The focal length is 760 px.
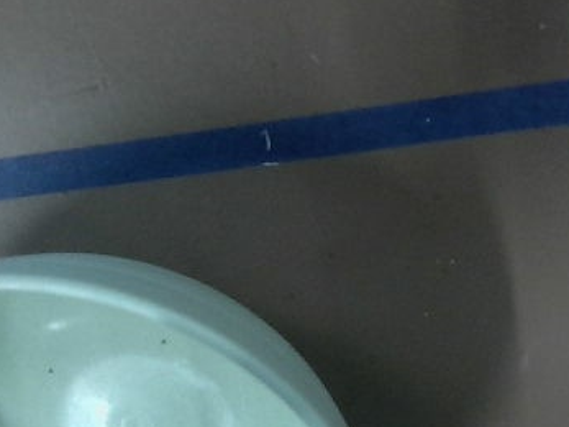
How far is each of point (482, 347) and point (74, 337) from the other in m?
0.103

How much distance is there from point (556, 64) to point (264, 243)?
3.09 inches

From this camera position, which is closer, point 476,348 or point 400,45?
point 400,45

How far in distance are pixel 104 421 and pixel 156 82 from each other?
0.091 m

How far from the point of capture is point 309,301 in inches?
7.47

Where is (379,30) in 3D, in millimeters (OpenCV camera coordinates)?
(21, -40, 168)

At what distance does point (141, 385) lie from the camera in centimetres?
19.9

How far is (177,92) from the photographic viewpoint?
0.178 metres

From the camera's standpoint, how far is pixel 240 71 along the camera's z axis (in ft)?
0.572

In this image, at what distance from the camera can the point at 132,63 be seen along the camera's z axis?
0.580ft

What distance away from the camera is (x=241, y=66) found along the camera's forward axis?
17.4 cm

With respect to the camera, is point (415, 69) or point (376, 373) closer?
point (415, 69)

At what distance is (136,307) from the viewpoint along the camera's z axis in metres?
0.132

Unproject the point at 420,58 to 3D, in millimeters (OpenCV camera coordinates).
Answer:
(30, -34, 169)

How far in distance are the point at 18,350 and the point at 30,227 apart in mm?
33

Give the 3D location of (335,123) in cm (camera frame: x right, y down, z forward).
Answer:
(1.2, -2.0, 17.5)

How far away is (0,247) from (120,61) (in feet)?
0.189

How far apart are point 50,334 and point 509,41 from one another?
0.131m

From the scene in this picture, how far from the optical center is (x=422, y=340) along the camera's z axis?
18.9 centimetres

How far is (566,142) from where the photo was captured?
17.0 cm
